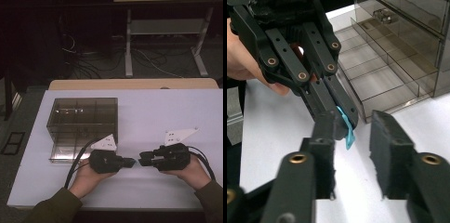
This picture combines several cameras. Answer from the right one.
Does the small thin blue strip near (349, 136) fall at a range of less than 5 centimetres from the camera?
No
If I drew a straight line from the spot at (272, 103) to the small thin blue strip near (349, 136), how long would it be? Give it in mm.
Estimated: 171 millimetres.
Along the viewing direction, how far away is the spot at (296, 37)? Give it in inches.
Around 6.5 inches.
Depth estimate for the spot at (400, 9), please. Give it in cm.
22.1 centimetres from the camera.
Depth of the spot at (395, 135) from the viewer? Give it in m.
The depth is 0.074 metres.
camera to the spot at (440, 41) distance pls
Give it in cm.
I'd say 17.8 centimetres.
